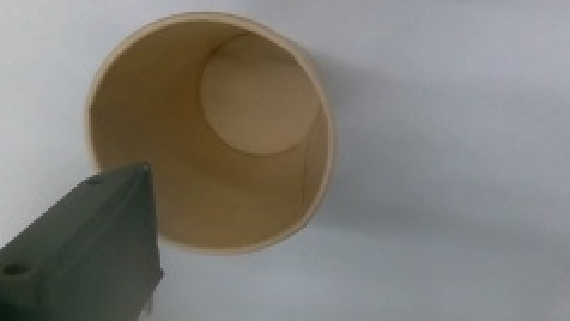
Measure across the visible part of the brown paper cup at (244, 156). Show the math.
True span: about 7.2 cm
Edges: (130, 38), (308, 222)
Span in the image = sqrt((308 - 130)^2 + (222 - 38)^2) = 256 px
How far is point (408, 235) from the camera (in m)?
0.24
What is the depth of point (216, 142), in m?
0.22
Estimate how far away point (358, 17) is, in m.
0.21
